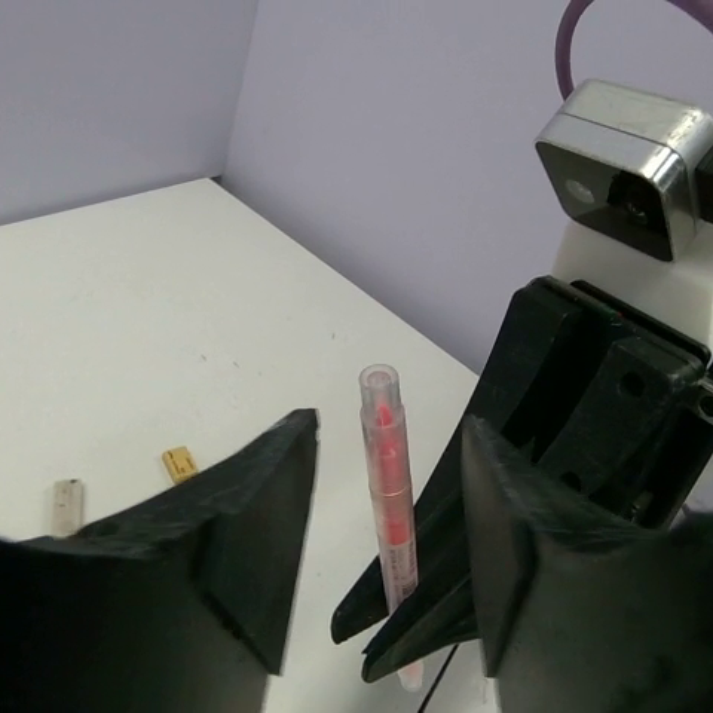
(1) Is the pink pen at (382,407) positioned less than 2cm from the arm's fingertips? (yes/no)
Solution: no
